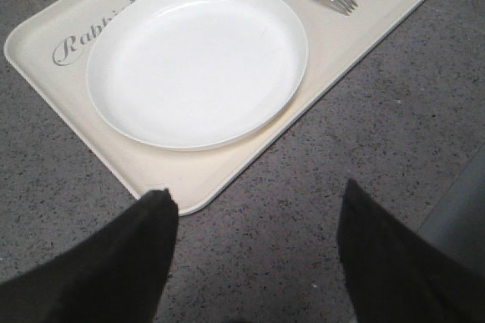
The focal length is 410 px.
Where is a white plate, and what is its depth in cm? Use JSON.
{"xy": [202, 60], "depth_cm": 36.0}
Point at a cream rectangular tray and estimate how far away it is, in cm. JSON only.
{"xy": [48, 47], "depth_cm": 38.7}
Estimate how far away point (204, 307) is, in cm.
25.4
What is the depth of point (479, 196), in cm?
27.8
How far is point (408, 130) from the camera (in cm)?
30.9
